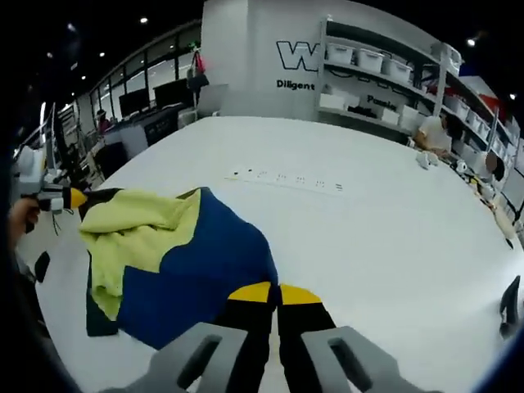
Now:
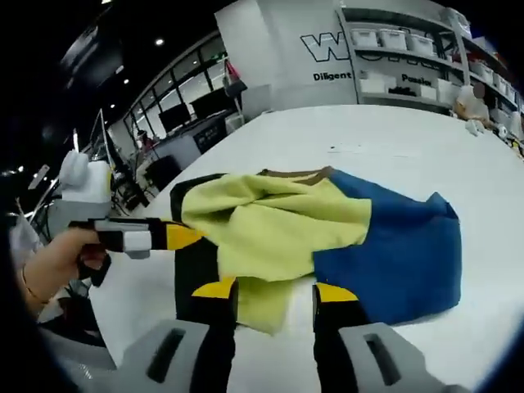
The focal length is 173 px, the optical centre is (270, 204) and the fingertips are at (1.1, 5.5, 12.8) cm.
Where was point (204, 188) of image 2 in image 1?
[96, 208]
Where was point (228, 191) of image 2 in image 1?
[106, 216]
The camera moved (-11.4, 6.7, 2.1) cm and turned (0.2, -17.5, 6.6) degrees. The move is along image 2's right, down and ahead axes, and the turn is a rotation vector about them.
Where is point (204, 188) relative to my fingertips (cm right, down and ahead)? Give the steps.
Same point in image 1: (96, 208)
Lens distortion: too large to triangulate
Depth ~ 24.3 cm
Right of the camera ~ -9.9 cm
Down from the camera ~ -2.3 cm
From the fingertips = (right, down, depth) - fingertips = (-9.9, -2.3, 24.3) - (1.1, 5.5, 12.8) = (-11.0, -7.8, 11.5) cm
Would closing now pinch that exact spot? no
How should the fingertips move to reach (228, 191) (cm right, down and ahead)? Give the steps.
Same point in image 1: (106, 216)
Lens distortion: too large to triangulate
Depth ~ 23.1 cm
Right of the camera ~ -5.9 cm
Down from the camera ~ -1.8 cm
From the fingertips = (right, down, depth) - fingertips = (-5.9, -1.8, 23.1) - (1.1, 5.5, 12.8) = (-7.0, -7.3, 10.3) cm
Would closing now pinch that exact spot? no
